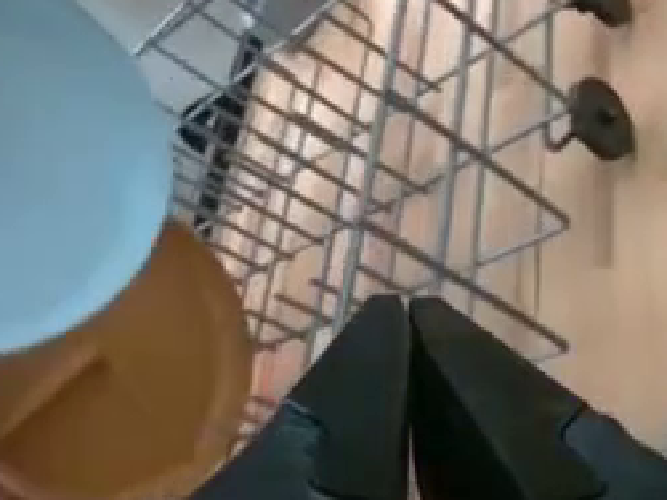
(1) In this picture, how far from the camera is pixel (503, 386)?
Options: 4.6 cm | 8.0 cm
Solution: 8.0 cm
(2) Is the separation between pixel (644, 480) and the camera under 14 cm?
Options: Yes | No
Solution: Yes
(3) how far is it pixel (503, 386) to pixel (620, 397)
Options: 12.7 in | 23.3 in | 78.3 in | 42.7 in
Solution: 12.7 in
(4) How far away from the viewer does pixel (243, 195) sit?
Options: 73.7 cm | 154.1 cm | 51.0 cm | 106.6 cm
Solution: 73.7 cm
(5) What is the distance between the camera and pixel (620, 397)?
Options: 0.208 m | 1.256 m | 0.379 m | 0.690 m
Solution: 0.379 m
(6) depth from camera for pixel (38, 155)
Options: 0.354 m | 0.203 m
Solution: 0.354 m
